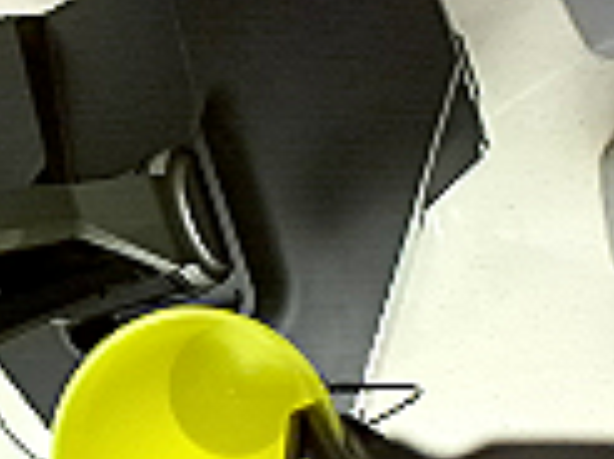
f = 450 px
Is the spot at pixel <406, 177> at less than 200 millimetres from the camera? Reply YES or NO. NO
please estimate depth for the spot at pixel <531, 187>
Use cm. 68.2 centimetres
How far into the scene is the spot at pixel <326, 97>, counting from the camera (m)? 0.411 metres
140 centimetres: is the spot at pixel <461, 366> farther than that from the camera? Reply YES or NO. NO
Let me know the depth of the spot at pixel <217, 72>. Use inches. 16.9 inches
